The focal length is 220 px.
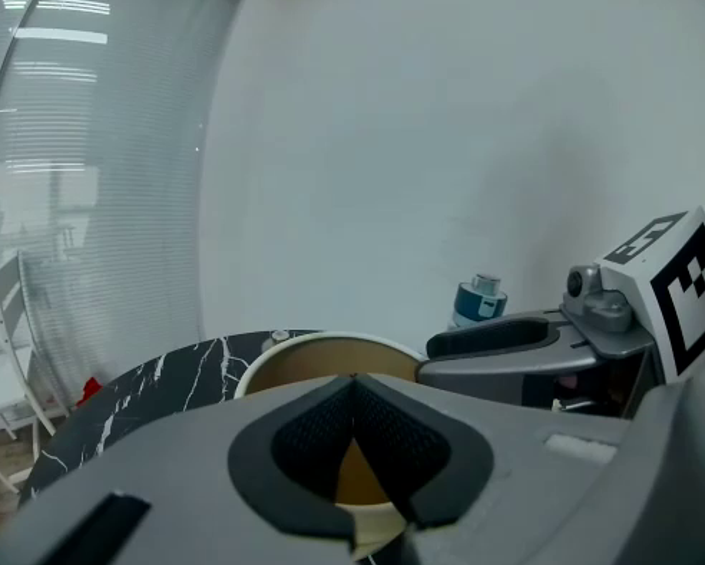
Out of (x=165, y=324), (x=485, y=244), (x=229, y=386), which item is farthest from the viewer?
(x=165, y=324)

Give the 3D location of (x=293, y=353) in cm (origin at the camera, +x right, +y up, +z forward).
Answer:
(-6.2, -7.5, 21.8)

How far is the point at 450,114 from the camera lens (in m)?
0.46

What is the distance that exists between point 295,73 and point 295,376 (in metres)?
1.02

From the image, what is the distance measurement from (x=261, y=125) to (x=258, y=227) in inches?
17.06

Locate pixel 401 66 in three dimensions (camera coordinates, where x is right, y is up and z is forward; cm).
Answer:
(15.7, 67.7, 48.3)

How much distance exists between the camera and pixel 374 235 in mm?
640

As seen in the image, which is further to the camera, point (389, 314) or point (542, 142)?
point (389, 314)

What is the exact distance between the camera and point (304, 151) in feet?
2.21

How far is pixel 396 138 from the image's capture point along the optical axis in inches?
21.70

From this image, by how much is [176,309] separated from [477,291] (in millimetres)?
1345

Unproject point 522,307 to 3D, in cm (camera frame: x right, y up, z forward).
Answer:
(44.4, -7.3, 48.2)

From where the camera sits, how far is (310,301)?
783 millimetres

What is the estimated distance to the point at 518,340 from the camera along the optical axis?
137mm

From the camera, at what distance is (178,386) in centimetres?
31.0

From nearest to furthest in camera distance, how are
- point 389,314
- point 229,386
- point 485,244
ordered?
point 229,386
point 485,244
point 389,314

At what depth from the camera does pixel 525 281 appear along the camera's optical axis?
46.4 cm

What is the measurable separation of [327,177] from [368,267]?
33.1 cm

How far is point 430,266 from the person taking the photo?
1.906 feet

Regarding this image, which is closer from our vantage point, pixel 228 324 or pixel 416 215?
pixel 416 215

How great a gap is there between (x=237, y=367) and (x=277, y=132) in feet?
2.67

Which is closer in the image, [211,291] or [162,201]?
[162,201]

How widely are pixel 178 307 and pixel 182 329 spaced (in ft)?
0.44
